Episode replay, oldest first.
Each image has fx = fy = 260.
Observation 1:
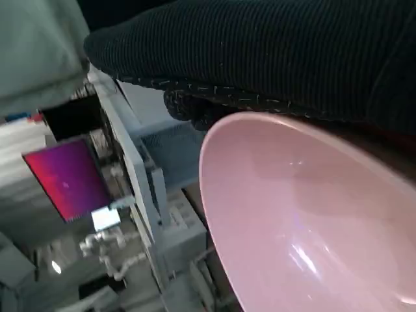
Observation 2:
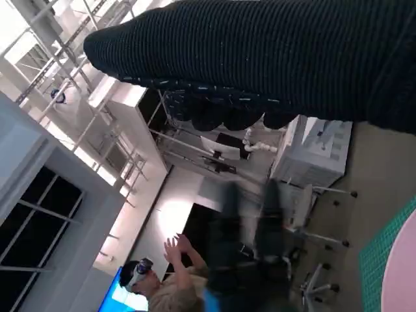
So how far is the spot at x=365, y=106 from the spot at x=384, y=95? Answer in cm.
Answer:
0.7
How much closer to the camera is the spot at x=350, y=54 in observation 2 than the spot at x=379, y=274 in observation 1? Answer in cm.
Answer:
4.2
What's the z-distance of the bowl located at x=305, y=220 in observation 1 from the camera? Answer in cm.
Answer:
13.8
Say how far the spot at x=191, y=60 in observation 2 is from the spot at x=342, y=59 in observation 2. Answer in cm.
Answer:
4.6
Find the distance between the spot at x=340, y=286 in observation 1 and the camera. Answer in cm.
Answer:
12.8
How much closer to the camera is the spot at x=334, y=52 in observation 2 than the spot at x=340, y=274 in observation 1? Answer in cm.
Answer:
5.7
